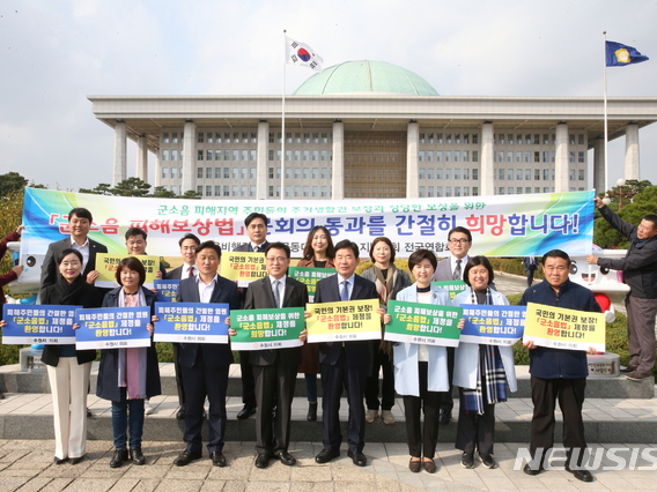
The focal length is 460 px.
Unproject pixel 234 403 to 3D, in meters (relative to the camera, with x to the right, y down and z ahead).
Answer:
(-1.11, 1.86, 5.38)

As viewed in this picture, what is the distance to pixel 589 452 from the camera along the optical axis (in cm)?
416

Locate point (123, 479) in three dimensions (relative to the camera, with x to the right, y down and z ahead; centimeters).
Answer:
(-172, 196, 379)

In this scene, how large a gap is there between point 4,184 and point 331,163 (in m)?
36.8

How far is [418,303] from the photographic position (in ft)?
12.8

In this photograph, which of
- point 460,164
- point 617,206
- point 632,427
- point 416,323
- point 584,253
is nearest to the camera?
point 416,323

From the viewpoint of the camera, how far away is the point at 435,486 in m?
3.76

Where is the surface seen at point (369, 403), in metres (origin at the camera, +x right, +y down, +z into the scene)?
(0.43, 1.66, 4.83)

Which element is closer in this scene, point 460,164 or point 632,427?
point 632,427

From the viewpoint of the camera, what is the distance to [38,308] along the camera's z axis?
4.13m

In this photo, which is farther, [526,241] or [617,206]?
[617,206]

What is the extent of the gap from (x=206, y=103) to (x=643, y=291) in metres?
54.2

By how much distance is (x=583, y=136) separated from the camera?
61979 mm

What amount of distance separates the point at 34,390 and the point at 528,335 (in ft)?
18.7

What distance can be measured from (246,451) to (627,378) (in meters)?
4.62

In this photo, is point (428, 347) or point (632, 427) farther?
point (632, 427)

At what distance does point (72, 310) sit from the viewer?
13.7 feet

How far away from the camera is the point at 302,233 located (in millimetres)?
6699

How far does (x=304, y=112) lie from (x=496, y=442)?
51954 mm

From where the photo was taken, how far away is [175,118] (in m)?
54.1

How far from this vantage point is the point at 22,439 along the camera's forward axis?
4667 millimetres

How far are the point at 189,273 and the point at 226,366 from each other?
1.51 meters

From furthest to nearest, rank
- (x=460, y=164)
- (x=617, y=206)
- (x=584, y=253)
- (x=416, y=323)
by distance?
(x=460, y=164)
(x=617, y=206)
(x=584, y=253)
(x=416, y=323)
